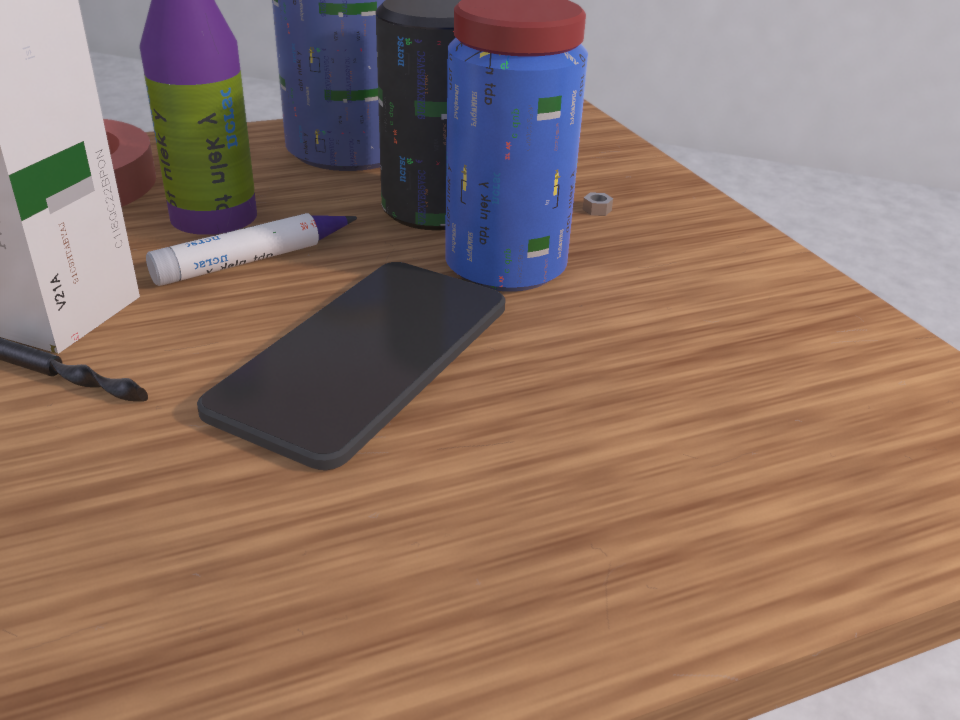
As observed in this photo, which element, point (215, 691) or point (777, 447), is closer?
point (215, 691)

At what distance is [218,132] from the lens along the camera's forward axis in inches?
19.36

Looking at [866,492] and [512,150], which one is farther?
[512,150]

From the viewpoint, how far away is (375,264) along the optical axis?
498mm

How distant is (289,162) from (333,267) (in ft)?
0.511

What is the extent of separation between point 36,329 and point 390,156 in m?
0.212

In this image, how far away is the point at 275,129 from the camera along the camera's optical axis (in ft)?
2.186

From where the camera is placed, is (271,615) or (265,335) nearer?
(271,615)

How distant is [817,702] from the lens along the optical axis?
1293mm

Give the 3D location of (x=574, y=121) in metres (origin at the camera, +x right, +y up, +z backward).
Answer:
(0.046, 0.116, -0.435)

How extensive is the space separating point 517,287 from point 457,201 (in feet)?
0.179

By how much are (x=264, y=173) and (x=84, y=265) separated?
0.201m

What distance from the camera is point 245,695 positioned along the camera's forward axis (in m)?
0.271

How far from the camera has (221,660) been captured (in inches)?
11.05

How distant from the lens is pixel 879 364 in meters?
0.432

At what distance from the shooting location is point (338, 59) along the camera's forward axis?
558mm

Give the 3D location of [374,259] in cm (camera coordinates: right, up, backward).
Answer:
(-5.9, 5.6, -50.3)
